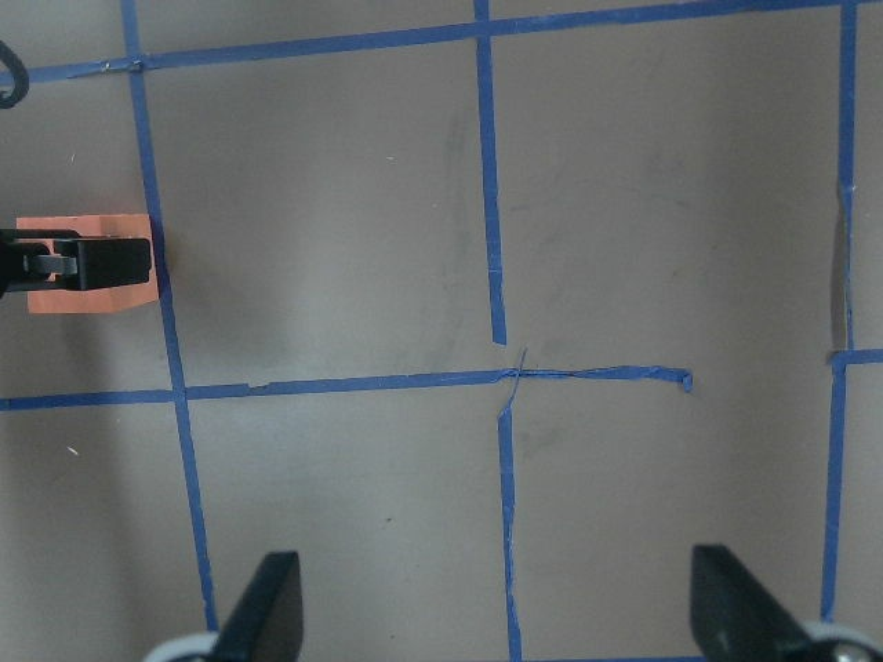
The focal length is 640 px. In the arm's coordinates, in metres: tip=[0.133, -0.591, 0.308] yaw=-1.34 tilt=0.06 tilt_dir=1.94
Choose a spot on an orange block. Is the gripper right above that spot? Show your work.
Orange block: at (112, 299)
Going straight down, the gripper lands at: (489, 364)
Offset right in the picture ≈ -0.242 m
Offset up in the picture ≈ 0.055 m
Picture right, in the arm's axes = (cos(yaw), sin(yaw)) = (cos(-1.34), sin(-1.34)) = (0.229, -0.973)
Picture up, in the arm's axes = (-sin(yaw), cos(yaw)) = (0.973, 0.229)
Move = offset right * picture right + offset up * picture up = -0.242 * (0.229, -0.973) + 0.055 * (0.973, 0.229) = (-0.002, 0.248) m
Goal = tip + move = (0.133, -0.591) + (-0.002, 0.248) = (0.131, -0.343) m
Distance to move = sqrt((-0.002)^2 + 0.248^2) = 0.248 m
Lined up (within 0.02 m)? 0.248 >= 0.02, so no
